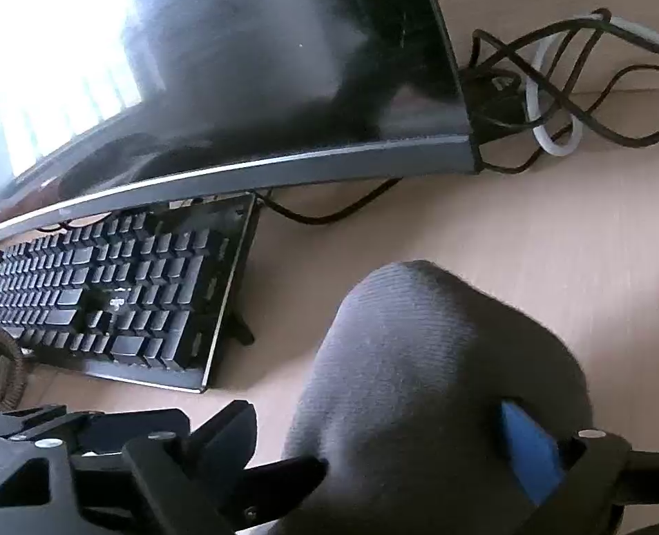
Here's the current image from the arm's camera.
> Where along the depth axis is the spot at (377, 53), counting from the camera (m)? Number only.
0.185
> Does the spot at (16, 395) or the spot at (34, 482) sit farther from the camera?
spot at (16, 395)
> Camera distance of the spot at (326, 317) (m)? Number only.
0.303
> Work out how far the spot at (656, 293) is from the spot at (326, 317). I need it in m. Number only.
0.183
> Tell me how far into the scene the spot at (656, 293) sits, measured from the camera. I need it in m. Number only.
0.212
